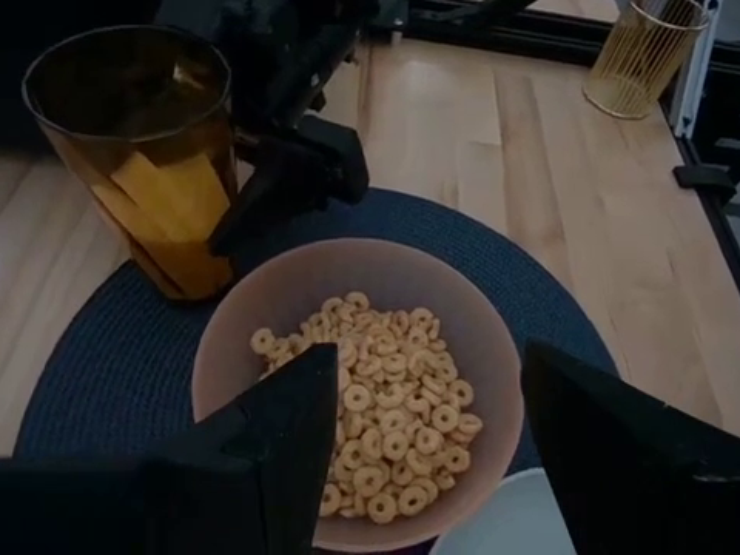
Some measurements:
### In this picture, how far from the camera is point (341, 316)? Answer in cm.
31.1 centimetres.

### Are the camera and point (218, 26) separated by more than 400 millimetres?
Nope.

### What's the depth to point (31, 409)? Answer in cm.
29.5 centimetres.

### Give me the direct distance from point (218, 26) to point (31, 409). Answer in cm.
24.0 centimetres.

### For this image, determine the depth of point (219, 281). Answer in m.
0.338 metres.

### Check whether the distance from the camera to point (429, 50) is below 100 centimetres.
Yep.

